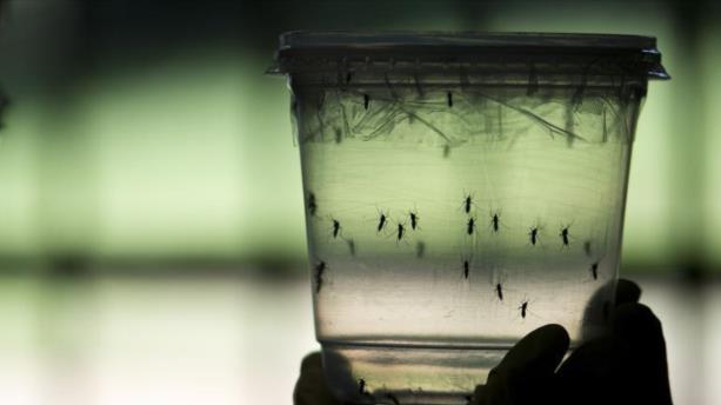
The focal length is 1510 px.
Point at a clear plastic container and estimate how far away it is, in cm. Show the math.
Location: (458, 198)
Edge pixels: (341, 396), (553, 35)
Size in pixels = √((553 − 341)² + (396 − 35)²) = 419 px
Actual size ≈ 12.7 cm
Depth = focal length × actual size ÷ size in pixels = 1510 × 12.7 ÷ 419 = 45.8 cm
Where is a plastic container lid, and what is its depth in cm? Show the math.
Location: (473, 52)
Edge pixels: (279, 52), (660, 55)
Size in pixels = √((660 − 279)² + (55 − 52)²) = 381 px
Actual size ≈ 11.3 cm
Depth = focal length × actual size ÷ size in pixels = 1510 × 11.3 ÷ 381 = 44.8 cm
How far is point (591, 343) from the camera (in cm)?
47.4
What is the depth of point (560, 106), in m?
0.453
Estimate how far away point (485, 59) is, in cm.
44.7
